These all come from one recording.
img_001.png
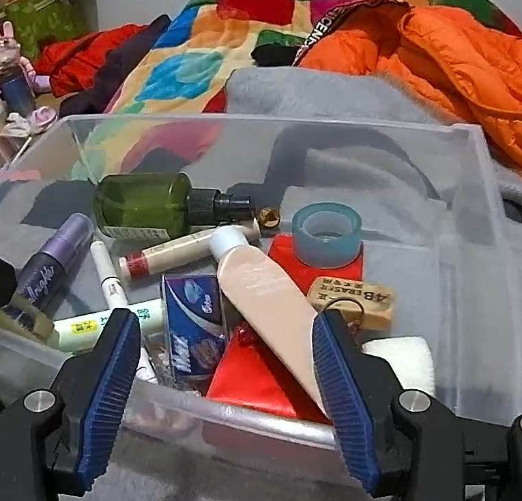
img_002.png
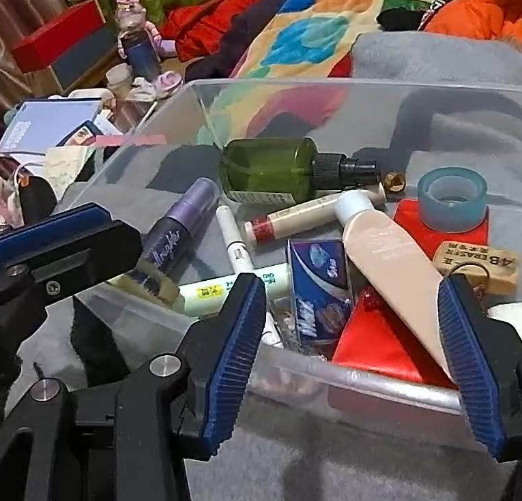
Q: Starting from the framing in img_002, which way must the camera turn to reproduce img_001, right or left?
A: right
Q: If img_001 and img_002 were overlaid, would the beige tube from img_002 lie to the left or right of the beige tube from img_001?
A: right
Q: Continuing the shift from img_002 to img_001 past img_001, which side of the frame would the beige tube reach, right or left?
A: left
